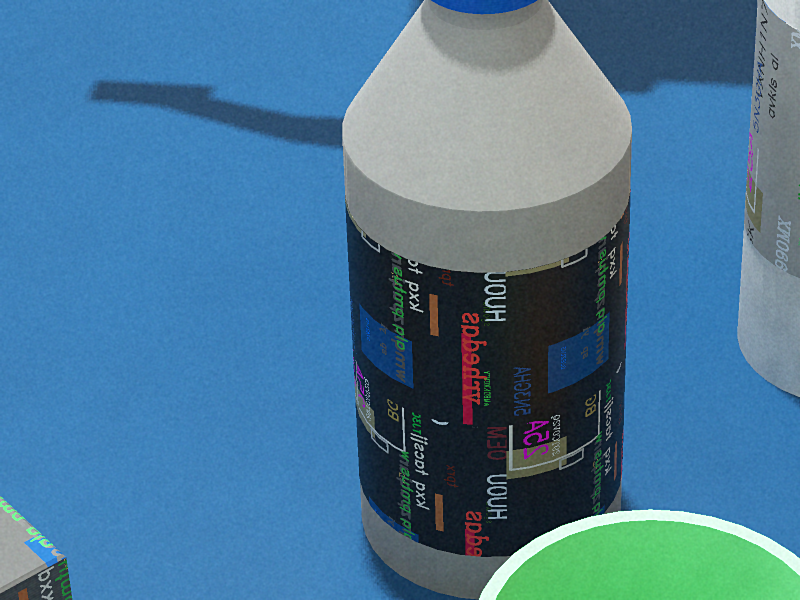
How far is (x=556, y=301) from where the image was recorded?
618 mm

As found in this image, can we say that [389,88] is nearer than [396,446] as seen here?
Yes

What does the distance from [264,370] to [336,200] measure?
83mm

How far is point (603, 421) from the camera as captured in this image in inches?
25.76

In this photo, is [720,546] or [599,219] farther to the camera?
[599,219]

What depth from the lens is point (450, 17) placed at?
0.594 m

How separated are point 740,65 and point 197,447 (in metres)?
0.246

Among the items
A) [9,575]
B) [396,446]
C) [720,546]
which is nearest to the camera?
[720,546]

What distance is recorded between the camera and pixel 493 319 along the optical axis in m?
0.617

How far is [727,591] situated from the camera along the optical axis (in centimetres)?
53.1

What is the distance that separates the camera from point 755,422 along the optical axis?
724 mm

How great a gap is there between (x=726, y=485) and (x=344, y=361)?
0.380 feet

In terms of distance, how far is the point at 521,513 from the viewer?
2.150ft

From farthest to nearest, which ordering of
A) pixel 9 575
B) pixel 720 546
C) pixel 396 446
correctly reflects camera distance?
pixel 396 446, pixel 9 575, pixel 720 546

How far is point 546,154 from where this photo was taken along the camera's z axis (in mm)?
599

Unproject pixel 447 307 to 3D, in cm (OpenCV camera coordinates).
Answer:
(1.1, 0.2, 61.7)

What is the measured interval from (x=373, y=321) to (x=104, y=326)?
0.496 ft

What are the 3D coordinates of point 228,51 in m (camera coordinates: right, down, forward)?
(-0.057, -0.082, 0.879)

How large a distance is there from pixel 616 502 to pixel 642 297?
101 millimetres

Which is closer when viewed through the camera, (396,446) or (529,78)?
(529,78)

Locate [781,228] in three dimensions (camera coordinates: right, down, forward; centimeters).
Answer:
(10.1, -1.9, 70.4)

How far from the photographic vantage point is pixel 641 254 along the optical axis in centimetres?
78.5

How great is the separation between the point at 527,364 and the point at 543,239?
0.036m
